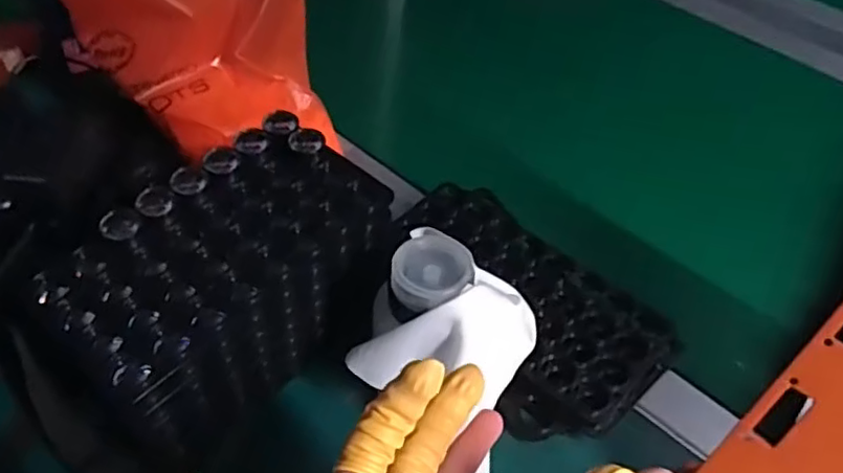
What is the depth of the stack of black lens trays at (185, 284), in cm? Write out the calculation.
Endpoints: (99, 397), (366, 172)
Real size: about 21.6 cm
Size in pixels = sqrt((366 - 99)^2 + (397 - 172)^2) = 349 px
Focal length: about 660 px
Distance = focal length * real size / size in pixels = 660 * 21.6 / 349 = 40.8 cm
